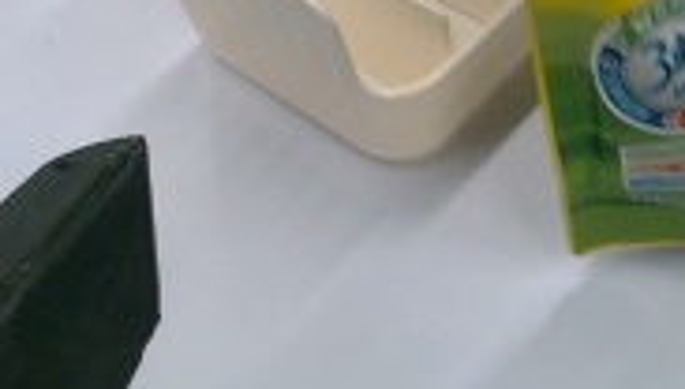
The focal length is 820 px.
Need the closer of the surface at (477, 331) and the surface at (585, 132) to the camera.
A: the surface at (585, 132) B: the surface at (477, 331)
A
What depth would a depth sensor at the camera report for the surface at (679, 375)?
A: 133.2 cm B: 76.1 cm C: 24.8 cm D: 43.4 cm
C
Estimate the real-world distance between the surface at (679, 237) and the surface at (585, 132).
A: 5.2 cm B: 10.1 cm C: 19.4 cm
A
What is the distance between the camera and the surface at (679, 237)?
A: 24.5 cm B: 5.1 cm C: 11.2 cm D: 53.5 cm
A
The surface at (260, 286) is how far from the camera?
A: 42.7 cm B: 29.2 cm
B
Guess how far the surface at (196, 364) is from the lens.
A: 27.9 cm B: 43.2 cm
A
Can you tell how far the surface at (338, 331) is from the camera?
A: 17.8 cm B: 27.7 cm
B
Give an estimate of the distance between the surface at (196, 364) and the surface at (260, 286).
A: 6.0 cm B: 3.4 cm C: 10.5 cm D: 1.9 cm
B
